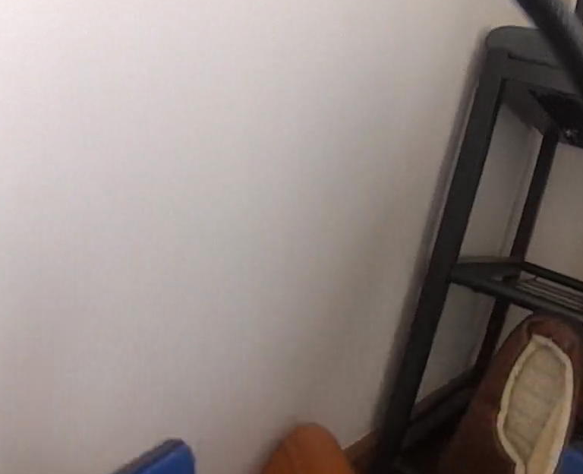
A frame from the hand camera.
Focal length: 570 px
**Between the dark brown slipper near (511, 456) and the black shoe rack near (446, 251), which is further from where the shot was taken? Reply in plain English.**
The black shoe rack, it's more distant.

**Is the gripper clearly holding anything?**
No, nothing is clearly being held.

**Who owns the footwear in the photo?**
The photo can't tell us that.

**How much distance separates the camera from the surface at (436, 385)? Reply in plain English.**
Estimated at 0.680 m.

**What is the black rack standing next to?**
The black rack is standing next to a plain, light-coloured wall.

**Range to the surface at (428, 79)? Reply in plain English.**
0.428 m.

